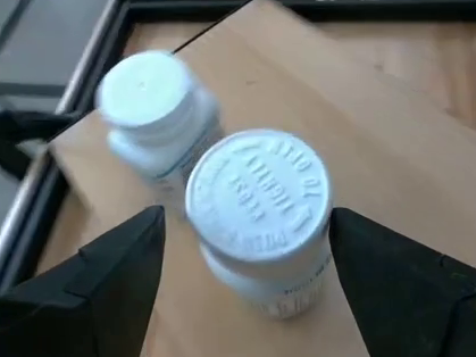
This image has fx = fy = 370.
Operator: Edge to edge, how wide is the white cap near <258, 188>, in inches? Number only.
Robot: 1.6
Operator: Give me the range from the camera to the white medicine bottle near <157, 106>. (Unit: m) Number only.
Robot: 0.143
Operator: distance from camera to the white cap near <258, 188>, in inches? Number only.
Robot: 4.0
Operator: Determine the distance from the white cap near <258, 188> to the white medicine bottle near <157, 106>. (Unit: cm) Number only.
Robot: 6.1
